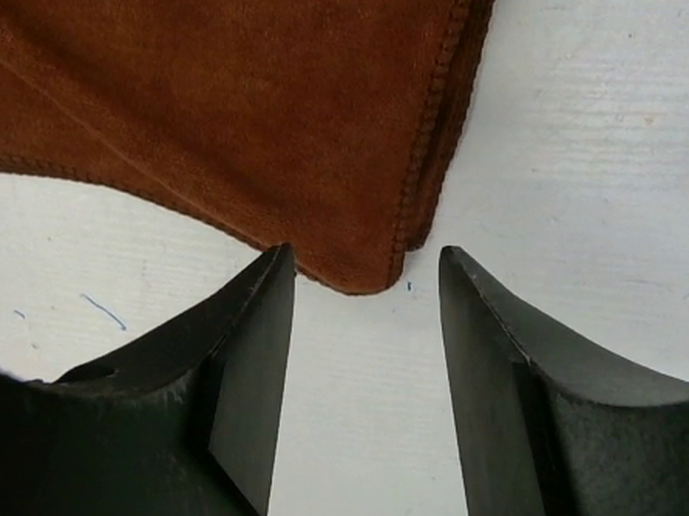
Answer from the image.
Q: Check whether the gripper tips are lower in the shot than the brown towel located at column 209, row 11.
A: yes
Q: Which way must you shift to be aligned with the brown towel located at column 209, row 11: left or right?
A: left
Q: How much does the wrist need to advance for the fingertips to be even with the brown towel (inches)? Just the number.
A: 3.2
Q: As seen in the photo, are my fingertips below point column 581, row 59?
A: yes
